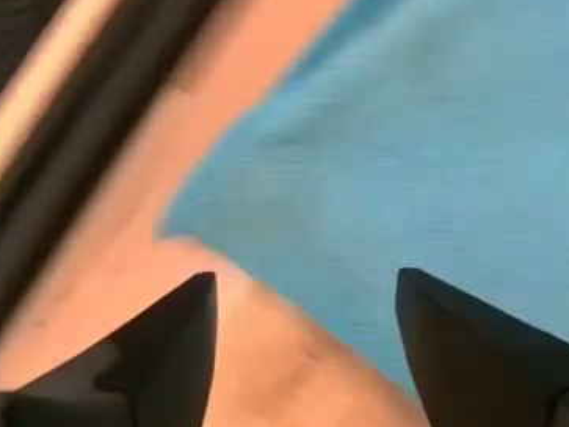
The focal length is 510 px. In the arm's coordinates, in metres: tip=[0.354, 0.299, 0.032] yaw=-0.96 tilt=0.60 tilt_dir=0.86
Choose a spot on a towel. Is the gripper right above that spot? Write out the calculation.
Towel: pixel (497, 142)
Where the gripper would land: (313, 300)
Error right in the image: about 0.052 m
Error up in the image: about 0.043 m
Image right, in the arm's axes = (cos(yaw), sin(yaw)) = (cos(-0.96), sin(-0.96)) = (0.574, -0.819)
Image up, in the arm's axes = (-sin(yaw), cos(yaw)) = (0.819, 0.574)
Move = error right * image right + error up * image up = 0.052 * (0.574, -0.819) + 0.043 * (0.819, 0.574) = (0.065, -0.018) m
Target = tip + move = (0.354, 0.299) + (0.065, -0.018) = (0.419, 0.281) m
Distance to move = sqrt(0.065^2 + (-0.018)^2) = 0.067 m
Lined up (within 0.02 m)? 0.067 >= 0.02, so no
